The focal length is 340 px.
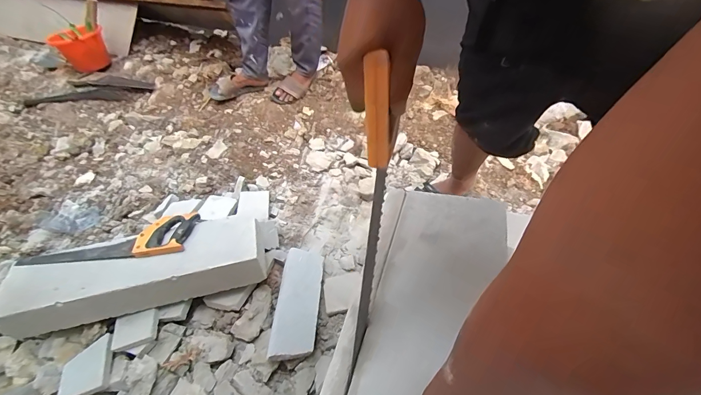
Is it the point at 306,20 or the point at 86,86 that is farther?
the point at 86,86

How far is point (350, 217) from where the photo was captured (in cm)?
111.2

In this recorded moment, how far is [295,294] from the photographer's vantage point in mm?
850

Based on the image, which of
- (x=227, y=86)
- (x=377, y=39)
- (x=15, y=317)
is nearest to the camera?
(x=377, y=39)

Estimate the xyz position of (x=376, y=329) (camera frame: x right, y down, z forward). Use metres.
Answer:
(0.033, 0.166, 0.417)

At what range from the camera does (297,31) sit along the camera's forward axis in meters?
1.360

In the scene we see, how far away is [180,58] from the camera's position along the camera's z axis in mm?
1851

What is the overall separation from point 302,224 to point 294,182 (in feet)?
0.648

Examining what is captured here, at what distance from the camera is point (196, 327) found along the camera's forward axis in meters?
0.878

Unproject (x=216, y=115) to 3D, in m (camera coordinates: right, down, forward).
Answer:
(-0.609, -0.368, 1.550)

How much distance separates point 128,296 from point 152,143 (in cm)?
81.3

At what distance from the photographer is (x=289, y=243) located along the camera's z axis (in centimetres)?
107.6

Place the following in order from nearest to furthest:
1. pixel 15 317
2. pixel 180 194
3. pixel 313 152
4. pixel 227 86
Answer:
pixel 15 317 < pixel 180 194 < pixel 313 152 < pixel 227 86

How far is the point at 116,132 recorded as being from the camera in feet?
4.898

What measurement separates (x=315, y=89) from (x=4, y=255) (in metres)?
1.283

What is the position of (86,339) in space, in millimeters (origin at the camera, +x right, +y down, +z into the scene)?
(-654, 351, 821)

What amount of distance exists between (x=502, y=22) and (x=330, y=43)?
150.1 cm

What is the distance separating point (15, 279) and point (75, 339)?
20.2cm

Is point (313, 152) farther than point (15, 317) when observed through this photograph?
Yes

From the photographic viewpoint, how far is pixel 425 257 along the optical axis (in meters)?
0.498

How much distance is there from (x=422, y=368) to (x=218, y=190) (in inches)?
40.08

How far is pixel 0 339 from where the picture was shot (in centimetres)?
85.2

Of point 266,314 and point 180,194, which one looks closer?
point 266,314
